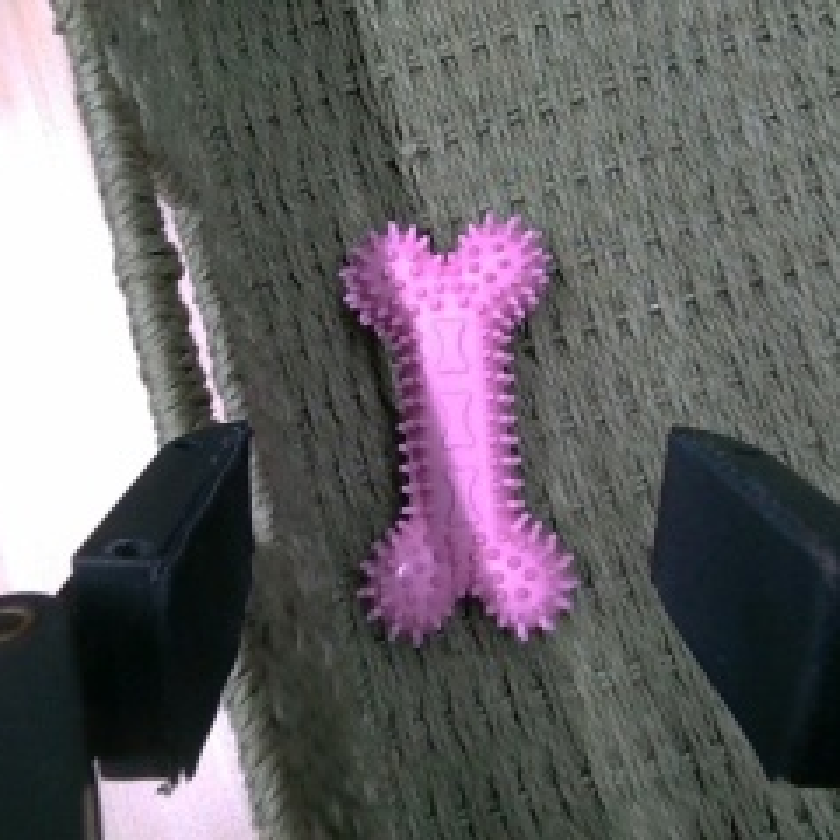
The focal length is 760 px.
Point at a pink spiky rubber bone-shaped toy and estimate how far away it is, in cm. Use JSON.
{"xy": [446, 306], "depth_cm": 21.0}
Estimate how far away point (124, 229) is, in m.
0.130
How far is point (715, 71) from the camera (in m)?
0.240
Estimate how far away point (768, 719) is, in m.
0.076
